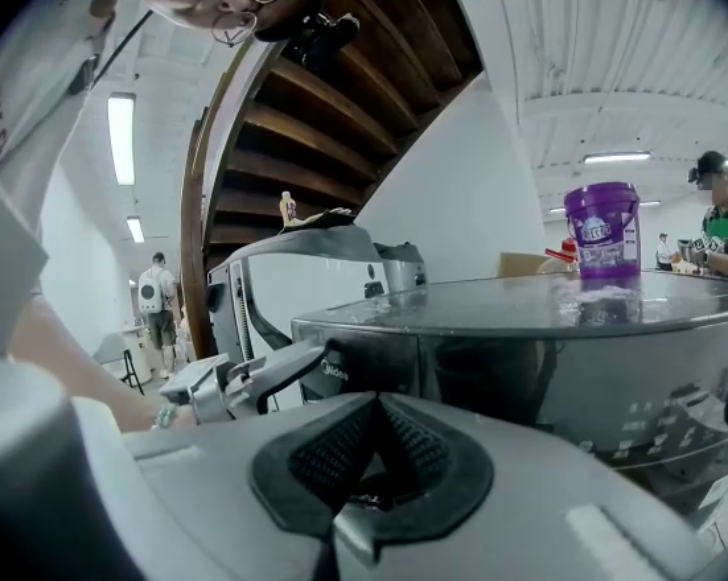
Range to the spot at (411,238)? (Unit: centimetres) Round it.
160 cm
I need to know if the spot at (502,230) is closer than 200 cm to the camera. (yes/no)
yes
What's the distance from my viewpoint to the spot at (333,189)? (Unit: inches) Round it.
61 in
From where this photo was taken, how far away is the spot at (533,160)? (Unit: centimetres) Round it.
226 cm
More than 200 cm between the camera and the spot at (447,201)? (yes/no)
no
